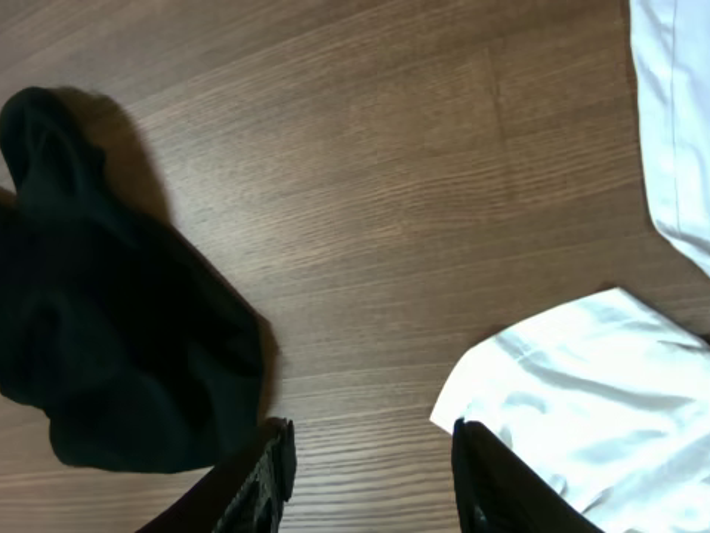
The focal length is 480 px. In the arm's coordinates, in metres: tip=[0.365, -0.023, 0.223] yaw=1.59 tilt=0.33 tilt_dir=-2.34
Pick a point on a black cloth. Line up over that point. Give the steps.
Black cloth: pixel (73, 305)
Where the gripper would land: (459, 251)
Gap right in the image ~ -0.278 m
Gap up in the image ~ -0.046 m
Image right, in the arm's axes = (cos(yaw), sin(yaw)) = (cos(1.59), sin(1.59)) = (-0.019, 1.000)
Image up, in the arm's axes = (-sin(yaw), cos(yaw)) = (-1.000, -0.019)
Move = gap right * image right + gap up * image up = -0.278 * (-0.019, 1.000) + (-0.046) * (-1.000, -0.019) = (0.051, -0.277) m
New position = tip + move = (0.365, -0.023) + (0.051, -0.277) = (0.416, -0.300) m
Distance to move = sqrt(0.051**2 + (-0.277)**2) = 0.282 m
Lined up before the move (within 0.02 m)? 0.282 >= 0.02, so no
